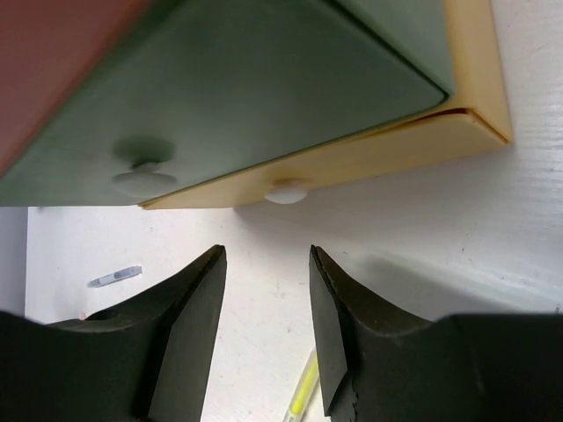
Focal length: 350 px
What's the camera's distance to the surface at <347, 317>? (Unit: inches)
3
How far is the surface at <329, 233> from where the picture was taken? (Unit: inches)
8
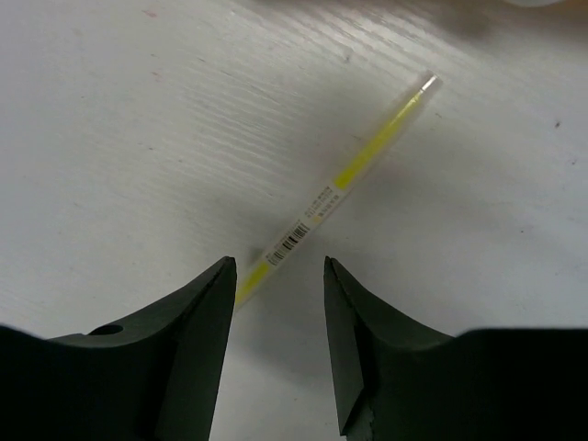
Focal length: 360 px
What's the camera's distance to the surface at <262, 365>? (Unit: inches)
8
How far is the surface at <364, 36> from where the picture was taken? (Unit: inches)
5
